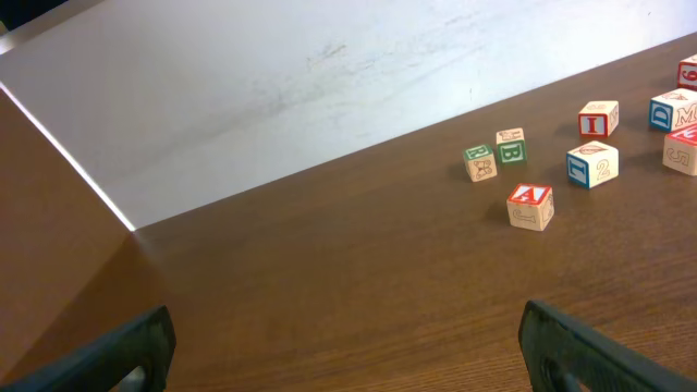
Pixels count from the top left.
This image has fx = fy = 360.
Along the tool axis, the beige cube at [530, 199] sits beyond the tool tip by 21.1 cm.
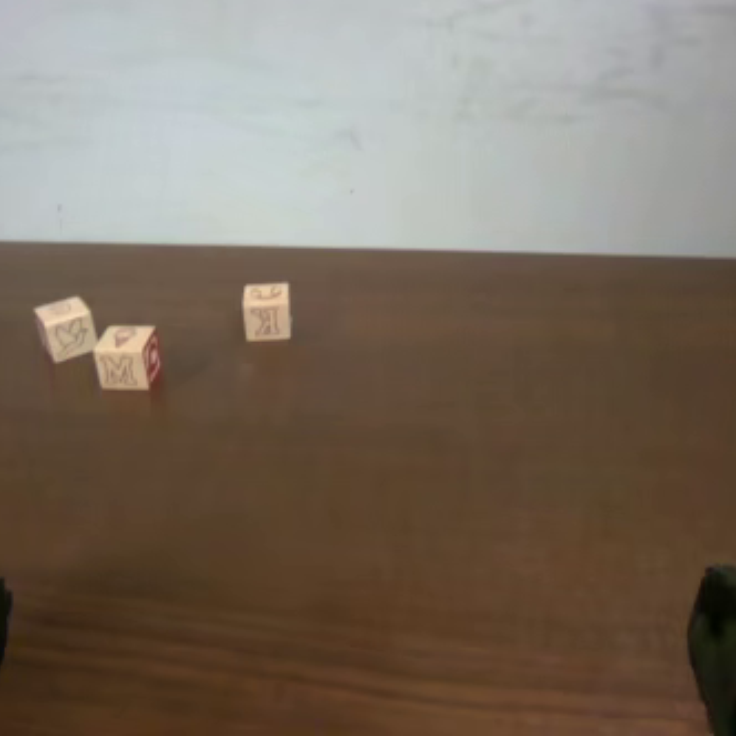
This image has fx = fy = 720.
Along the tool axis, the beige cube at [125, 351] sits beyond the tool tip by 31.4 cm.
